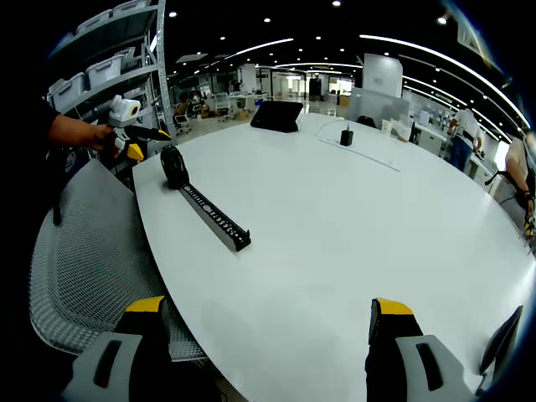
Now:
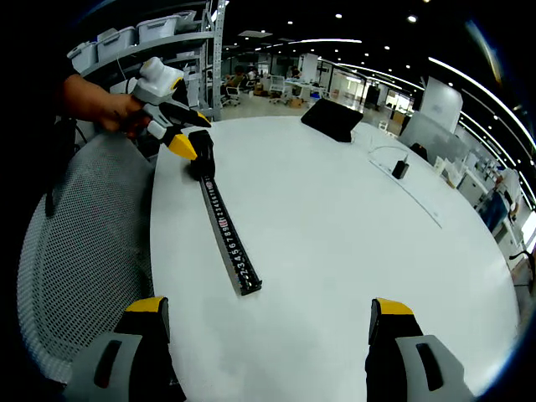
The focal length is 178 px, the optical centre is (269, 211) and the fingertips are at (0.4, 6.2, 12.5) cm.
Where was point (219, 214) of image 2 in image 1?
[202, 203]
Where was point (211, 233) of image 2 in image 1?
[201, 222]
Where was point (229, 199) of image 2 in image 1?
[207, 194]
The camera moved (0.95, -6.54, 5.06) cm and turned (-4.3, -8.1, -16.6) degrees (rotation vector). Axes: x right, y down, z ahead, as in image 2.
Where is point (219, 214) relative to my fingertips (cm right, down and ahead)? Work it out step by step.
In image 1: (202, 203)
Lens distortion: small
Corrected for the turn = (202, 203) rotated by (4.3, 8.1, 16.6) degrees = (235, 176)
Parallax in y = 176 - 214 = -38 px
Pixels from centre = 176 - 211 = -35 px
Depth = (focal length * move down - pixels from centre * move ahead) / parallax = (178 * (-6.54) - (-35) * 5.06) / (-38) = (-1164.12 - (-177.1)) / (-38) = -987.02 / (-38) = 26.0 cm
Right of the camera ≈ -7.5 cm
Down from the camera ≈ 0.4 cm
Offset = (right, down, depth) - fingertips = (-7.5, 0.4, 26.0) - (0.4, 6.2, 12.5) = (-7.9, -5.8, 13.5) cm
Between the fingers? no
